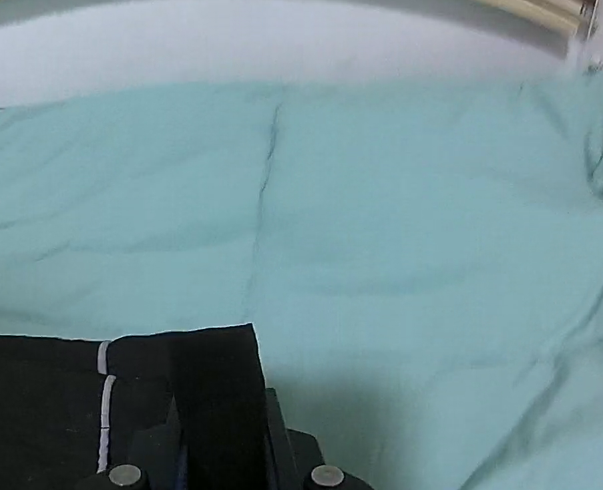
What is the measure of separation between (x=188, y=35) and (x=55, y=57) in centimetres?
20.0

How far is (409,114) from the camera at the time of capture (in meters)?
0.41

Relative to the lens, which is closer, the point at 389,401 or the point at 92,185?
the point at 389,401

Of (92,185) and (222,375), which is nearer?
(222,375)

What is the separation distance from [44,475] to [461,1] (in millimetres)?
706

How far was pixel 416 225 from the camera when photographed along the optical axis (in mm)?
339

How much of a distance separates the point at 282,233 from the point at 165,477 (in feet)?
0.90

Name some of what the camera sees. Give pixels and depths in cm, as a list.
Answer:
- green quilt (430, 246): 32.9 cm

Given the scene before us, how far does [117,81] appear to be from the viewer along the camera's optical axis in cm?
52.3

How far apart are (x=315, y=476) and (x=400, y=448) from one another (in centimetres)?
17.8

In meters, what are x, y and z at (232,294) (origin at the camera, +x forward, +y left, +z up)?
(0.301, 0.051, -0.036)

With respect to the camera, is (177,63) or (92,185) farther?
(177,63)

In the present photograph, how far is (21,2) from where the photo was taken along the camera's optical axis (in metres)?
0.41

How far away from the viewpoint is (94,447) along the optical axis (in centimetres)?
18.3

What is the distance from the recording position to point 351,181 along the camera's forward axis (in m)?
0.36

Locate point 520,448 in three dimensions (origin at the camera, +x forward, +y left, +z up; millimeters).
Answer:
(219, -150, -125)

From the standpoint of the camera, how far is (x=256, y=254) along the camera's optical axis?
1.069 feet

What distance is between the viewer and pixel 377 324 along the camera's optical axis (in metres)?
0.29
